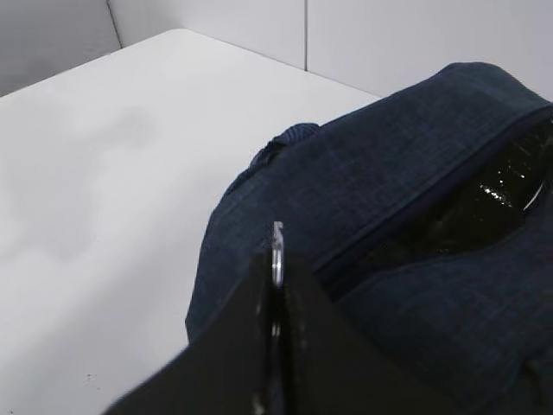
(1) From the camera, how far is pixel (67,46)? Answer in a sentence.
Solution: The depth is 94.7 cm.
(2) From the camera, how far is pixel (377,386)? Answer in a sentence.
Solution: The depth is 6.1 cm.
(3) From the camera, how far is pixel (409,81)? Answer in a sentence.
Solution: The depth is 53.3 cm.
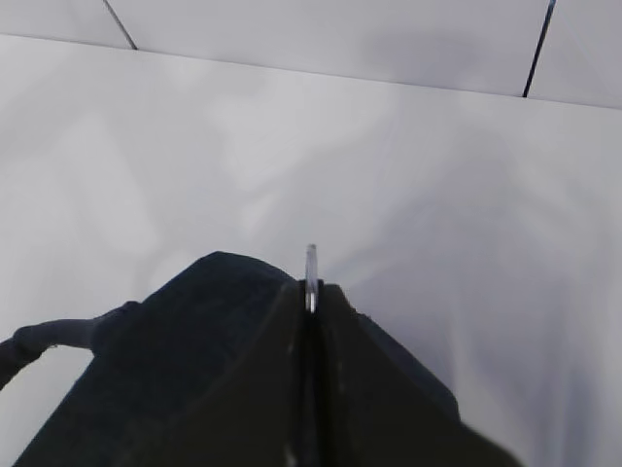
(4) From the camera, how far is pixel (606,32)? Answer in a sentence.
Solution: The depth is 31.9 cm.
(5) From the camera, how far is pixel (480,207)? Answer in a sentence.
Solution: The depth is 35.3 cm.
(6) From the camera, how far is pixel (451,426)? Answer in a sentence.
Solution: The depth is 6.4 cm.
